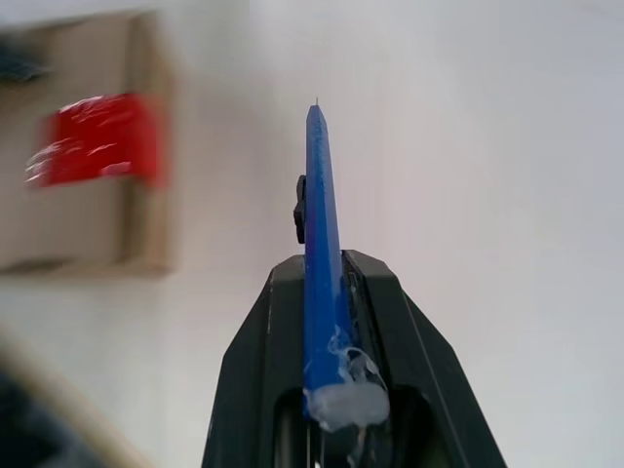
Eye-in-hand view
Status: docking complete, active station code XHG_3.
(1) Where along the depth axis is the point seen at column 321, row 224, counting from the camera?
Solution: roughly 0.081 m
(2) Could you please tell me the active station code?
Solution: XHG_3
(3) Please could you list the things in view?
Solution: There is a black gripper, a slender blue object, a cardboard box, a shiny red item and a white surface.
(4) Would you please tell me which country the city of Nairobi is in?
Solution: Kenya
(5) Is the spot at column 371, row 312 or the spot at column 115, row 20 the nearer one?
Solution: the spot at column 371, row 312
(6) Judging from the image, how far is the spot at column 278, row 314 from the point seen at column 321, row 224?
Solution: roughly 0.023 m
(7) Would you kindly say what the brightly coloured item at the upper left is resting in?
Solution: A cardboard box
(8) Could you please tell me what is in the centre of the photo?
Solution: It is a long, slim blue object with a pointed tip and a whitish near end, held in a black gripper.
